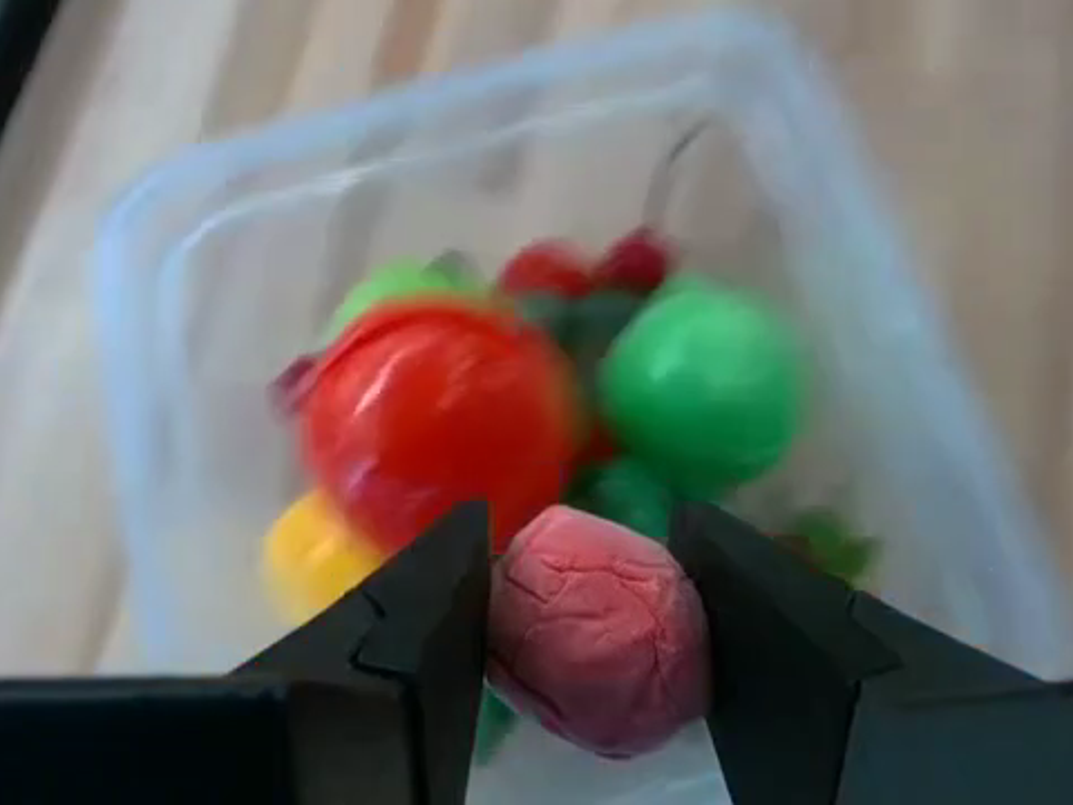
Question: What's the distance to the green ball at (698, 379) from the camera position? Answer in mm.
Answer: About 168 millimetres.

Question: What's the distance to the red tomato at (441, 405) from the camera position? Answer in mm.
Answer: About 135 millimetres.

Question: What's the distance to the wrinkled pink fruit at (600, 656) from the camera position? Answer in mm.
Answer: About 84 millimetres.

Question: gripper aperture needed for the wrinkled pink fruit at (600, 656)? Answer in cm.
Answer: About 2.9 centimetres.

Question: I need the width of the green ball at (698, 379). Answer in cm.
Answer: About 4.8 centimetres.

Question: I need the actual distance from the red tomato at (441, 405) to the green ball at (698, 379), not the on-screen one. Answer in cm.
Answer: About 6.5 centimetres.

